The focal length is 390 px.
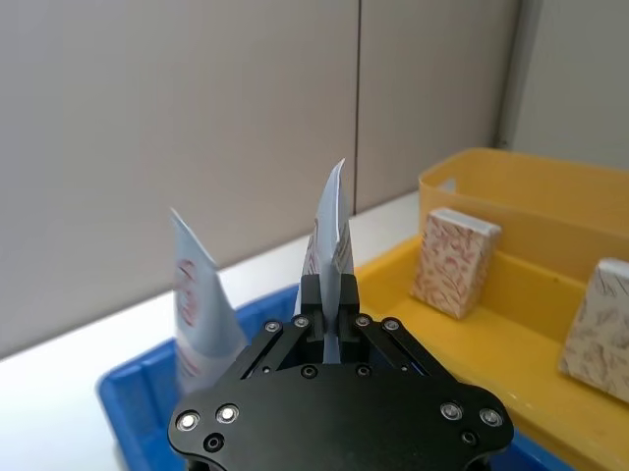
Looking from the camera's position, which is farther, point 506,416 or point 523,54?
point 523,54

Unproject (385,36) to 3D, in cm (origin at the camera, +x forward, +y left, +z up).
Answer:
(51.9, -9.7, 26.9)

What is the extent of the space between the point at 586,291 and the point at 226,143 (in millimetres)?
358

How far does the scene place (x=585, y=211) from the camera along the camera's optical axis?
477mm

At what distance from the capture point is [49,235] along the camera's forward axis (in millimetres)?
330

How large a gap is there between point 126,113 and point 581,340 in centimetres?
42.2

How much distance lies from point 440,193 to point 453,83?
0.360 metres

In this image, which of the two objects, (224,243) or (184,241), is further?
(224,243)

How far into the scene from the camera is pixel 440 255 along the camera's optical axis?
0.383 metres

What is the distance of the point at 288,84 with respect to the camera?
1.452 ft

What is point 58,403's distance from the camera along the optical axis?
0.306m

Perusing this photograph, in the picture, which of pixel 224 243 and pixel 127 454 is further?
pixel 224 243

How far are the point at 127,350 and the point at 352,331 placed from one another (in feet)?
0.940

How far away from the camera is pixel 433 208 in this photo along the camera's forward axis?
1.362 ft

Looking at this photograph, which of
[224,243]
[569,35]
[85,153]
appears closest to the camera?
[85,153]

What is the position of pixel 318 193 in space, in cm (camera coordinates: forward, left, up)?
(55.4, -0.7, 6.0)

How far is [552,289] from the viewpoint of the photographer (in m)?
0.347

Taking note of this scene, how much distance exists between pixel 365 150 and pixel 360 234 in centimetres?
12.7

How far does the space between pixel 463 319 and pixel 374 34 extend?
1.228ft

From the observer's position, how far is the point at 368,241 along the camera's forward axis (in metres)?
0.551

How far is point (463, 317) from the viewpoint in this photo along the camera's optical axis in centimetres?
39.1

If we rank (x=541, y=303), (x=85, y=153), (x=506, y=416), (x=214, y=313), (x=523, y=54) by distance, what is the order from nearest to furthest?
(x=506, y=416), (x=214, y=313), (x=85, y=153), (x=541, y=303), (x=523, y=54)

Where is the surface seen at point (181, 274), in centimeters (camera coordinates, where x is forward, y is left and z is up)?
(22.3, 7.6, -2.2)
